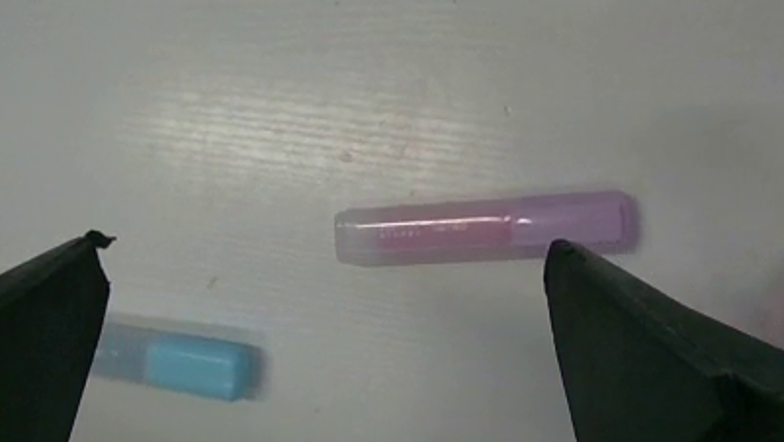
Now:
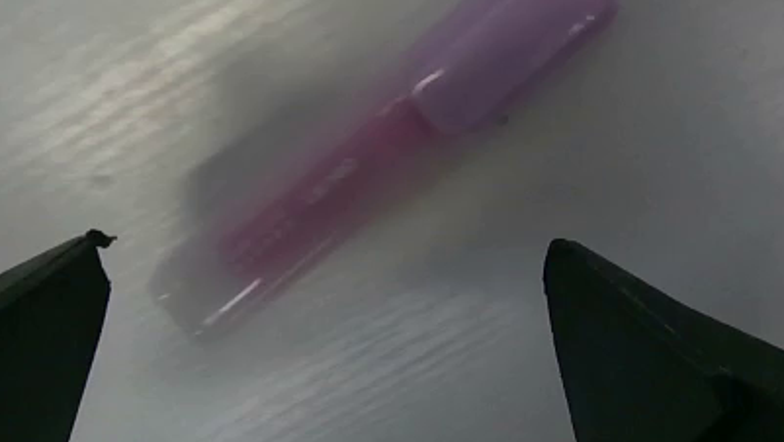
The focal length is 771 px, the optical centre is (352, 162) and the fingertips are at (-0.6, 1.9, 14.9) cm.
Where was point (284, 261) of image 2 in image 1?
[405, 249]
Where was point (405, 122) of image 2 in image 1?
[500, 230]
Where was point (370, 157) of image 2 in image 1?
[473, 230]
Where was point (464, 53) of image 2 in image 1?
[545, 219]
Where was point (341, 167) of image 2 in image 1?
[457, 224]
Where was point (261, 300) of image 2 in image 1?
[381, 261]
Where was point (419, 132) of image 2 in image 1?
[503, 238]
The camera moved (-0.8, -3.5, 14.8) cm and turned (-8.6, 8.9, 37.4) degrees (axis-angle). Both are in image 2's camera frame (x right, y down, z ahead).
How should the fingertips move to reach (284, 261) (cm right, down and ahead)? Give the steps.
Same point in image 1: (405, 249)
Lens distortion: small
Without the rotation = (405, 249) rotated by (8.6, -8.9, -37.4) degrees = (298, 129)
Shift in y = 129 − 261 = -132 px
Pixels from centre = 129 − 162 = -33 px
Depth = (focal length × move down − pixels from centre × move ahead) / shift = (771 × (-3.5) − (-33) × 14.8) / (-132) = (-2698.5 − (-488.4)) / (-132) = -2210.1 / (-132) = 16.7 cm
Right of the camera = (x − centre x) × depth / focal length = (284 − 352) × 16.7 / 771 = -1.5 cm
Down from the camera = (y − centre y) × depth / focal length = (261 − 162) × 16.7 / 771 = 2.1 cm
Offset = (right, down, depth) − fingertips = (-1.5, 2.1, 16.7) − (-0.6, 1.9, 14.9) = (-0.9, 0.2, 1.8) cm
Would closing now pinch that exact spot? maybe
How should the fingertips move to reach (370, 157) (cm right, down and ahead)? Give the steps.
Same point in image 1: (473, 230)
Lens distortion: small
Without the rotation = (473, 230) rotated by (8.6, -8.9, -37.4) degrees = (340, 73)
Shift in y = 73 − 157 = -84 px
Pixels from centre = 73 − 162 = -89 px
Depth = (focal length × move down − pixels from centre × move ahead) / shift = (771 × (-3.5) − (-89) × 14.8) / (-84) = (-2698.5 − (-1317.2)) / (-84) = -1381.3 / (-84) = 16.4 cm
Right of the camera = (x − centre x) × depth / focal length = (370 − 352) × 16.4 / 771 = 0.4 cm
Down from the camera = (y − centre y) × depth / focal length = (157 − 162) × 16.4 / 771 = -0.1 cm
Offset = (right, down, depth) − fingertips = (0.4, -0.1, 16.4) − (-0.6, 1.9, 14.9) = (1.0, -2.0, 1.5) cm
Would closing now pinch that exact spot? no
